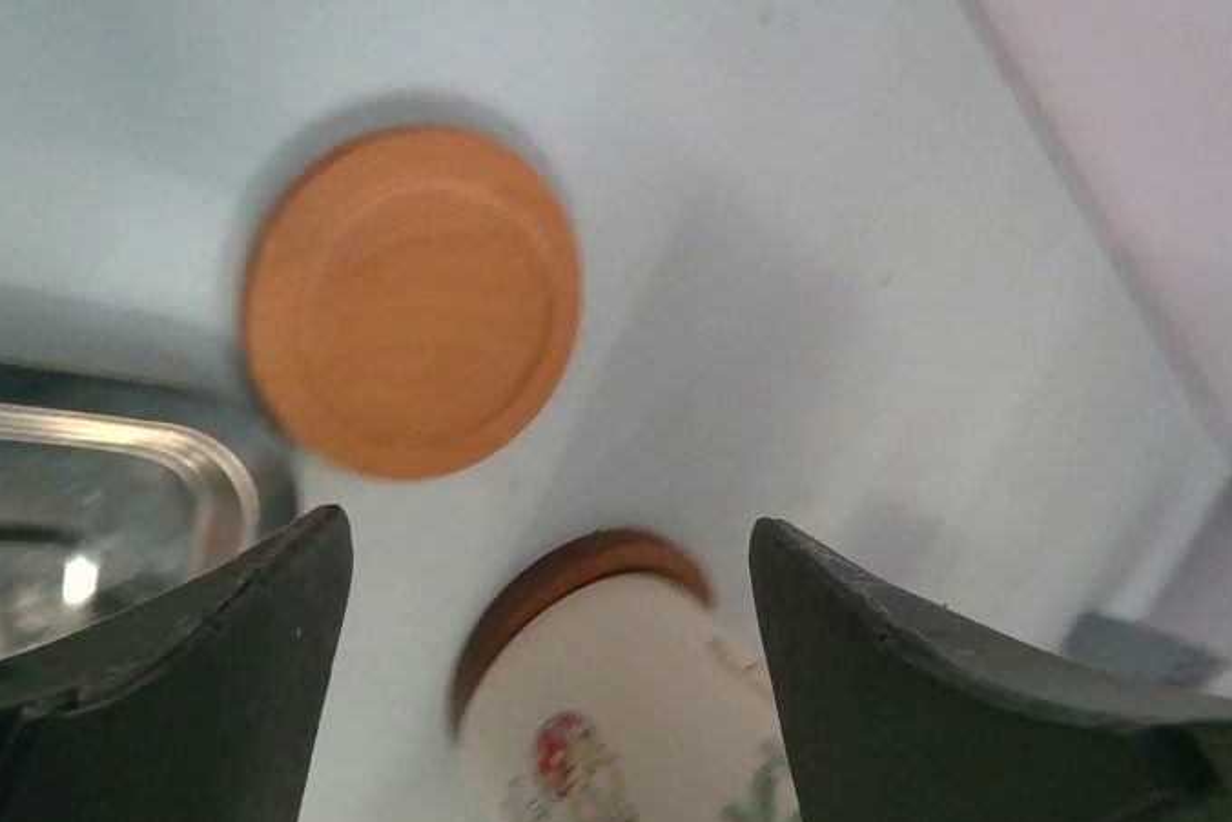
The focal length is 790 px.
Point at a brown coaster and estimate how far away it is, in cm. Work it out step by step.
Position in the image: (414, 256)
Endpoints: (412, 128), (412, 478)
Size in the image = 478 - 128 = 350 px
Actual size ~ 8.9 cm
Depth = focal length * actual size / size in the image = 790 * 8.9 / 350 = 20.1 cm
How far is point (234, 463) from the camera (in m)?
0.187
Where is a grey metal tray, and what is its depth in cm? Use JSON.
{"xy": [13, 496], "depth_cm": 16.4}
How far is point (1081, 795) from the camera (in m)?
0.056
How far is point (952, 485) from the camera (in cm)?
39.5
